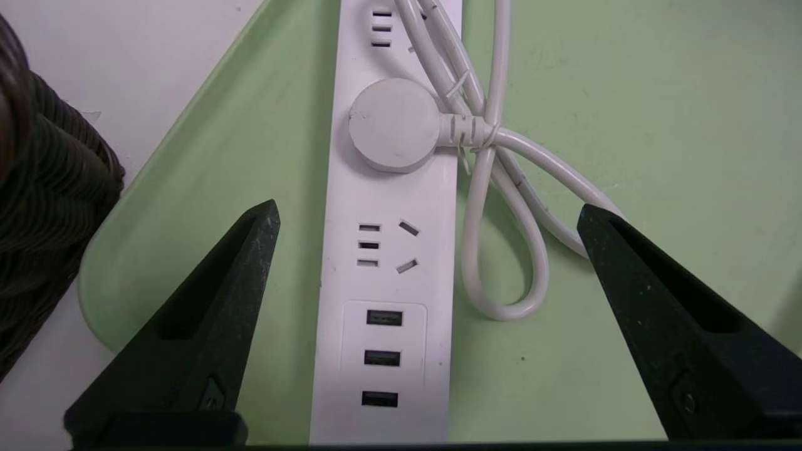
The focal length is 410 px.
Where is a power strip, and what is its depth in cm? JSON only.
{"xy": [383, 357], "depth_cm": 14.3}
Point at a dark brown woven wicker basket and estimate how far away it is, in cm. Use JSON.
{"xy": [59, 166], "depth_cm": 12.6}
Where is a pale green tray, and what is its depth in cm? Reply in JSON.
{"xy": [655, 88], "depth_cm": 18.2}
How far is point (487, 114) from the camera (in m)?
0.147
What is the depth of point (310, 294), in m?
0.176
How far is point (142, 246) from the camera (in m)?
0.180
